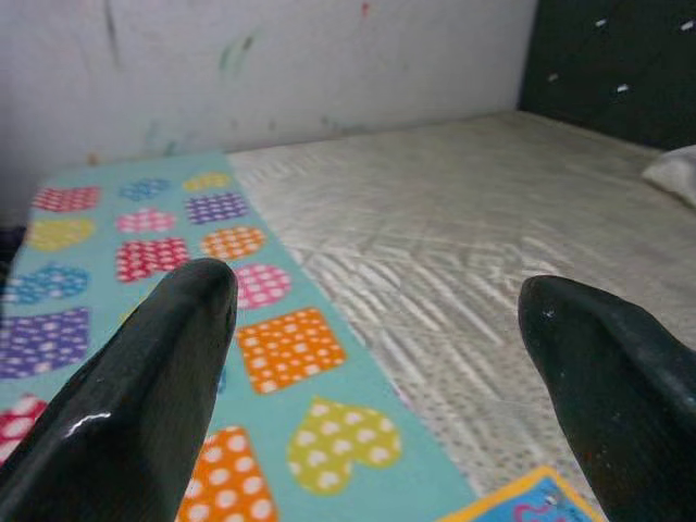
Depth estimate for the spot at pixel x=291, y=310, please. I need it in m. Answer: Approximately 0.678m.
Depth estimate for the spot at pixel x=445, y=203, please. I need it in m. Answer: Approximately 1.018m.
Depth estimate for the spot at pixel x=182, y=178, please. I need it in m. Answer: Approximately 1.110m.
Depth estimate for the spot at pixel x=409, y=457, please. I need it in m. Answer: Approximately 0.463m.
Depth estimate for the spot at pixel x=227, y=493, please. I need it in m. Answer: Approximately 0.430m.
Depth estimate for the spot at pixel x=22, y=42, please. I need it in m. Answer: Approximately 1.008m.
